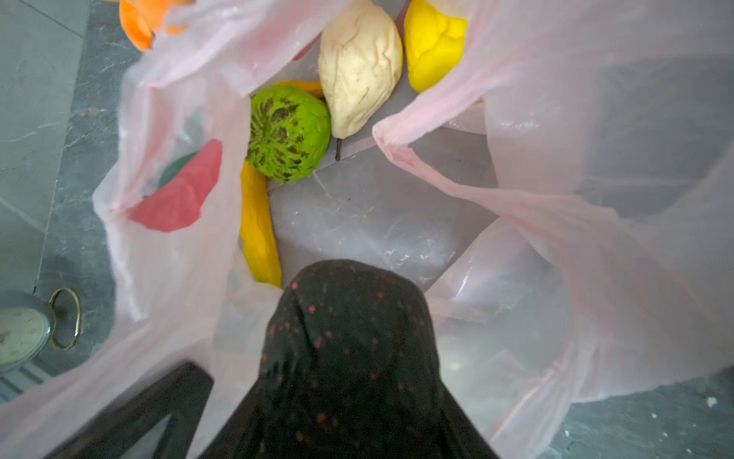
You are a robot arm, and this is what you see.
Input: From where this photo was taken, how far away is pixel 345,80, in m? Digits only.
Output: 0.19
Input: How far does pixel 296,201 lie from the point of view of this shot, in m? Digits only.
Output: 0.25
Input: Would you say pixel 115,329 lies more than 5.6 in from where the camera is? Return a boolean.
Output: false
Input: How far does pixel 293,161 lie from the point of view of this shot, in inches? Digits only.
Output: 8
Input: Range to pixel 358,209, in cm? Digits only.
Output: 23
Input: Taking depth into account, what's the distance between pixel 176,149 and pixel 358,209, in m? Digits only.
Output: 0.16
